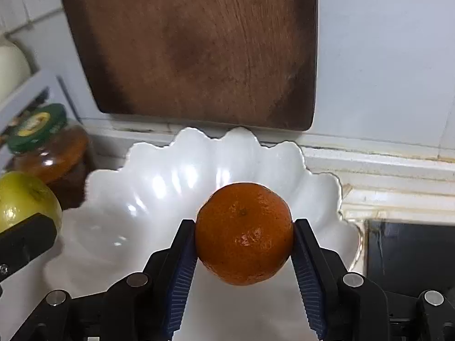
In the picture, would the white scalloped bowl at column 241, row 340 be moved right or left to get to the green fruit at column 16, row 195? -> left
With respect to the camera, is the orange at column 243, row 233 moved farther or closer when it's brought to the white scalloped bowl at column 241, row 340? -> farther
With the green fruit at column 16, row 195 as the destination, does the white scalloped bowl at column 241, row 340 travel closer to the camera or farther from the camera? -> closer
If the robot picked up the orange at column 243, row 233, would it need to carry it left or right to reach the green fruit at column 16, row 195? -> left
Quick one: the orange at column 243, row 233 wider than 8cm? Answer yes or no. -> no
